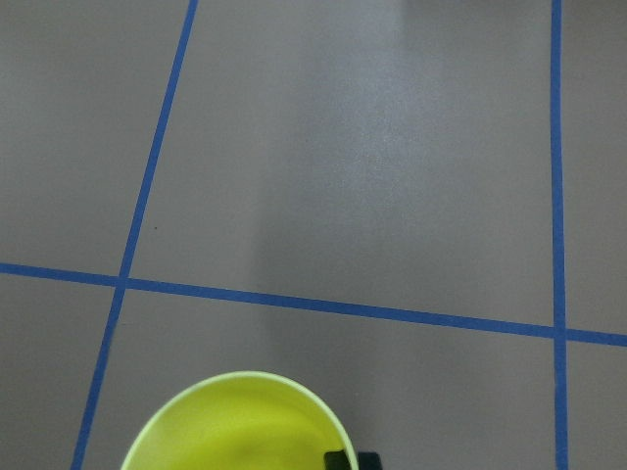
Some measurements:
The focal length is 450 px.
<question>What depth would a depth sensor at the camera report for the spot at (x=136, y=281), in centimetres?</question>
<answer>43.5 cm.</answer>
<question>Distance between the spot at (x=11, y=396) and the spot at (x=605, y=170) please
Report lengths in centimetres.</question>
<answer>59.6 cm.</answer>
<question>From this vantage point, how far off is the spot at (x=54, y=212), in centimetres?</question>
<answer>46.3 cm.</answer>
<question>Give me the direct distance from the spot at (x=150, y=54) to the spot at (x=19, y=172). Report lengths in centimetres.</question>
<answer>19.2 cm.</answer>
